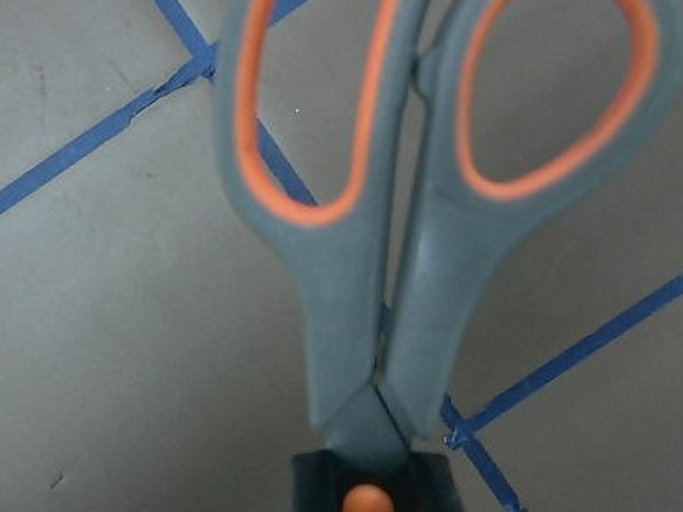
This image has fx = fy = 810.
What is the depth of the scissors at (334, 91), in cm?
15.1
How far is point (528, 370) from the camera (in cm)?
43.2
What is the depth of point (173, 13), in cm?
40.7
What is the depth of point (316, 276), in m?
0.145
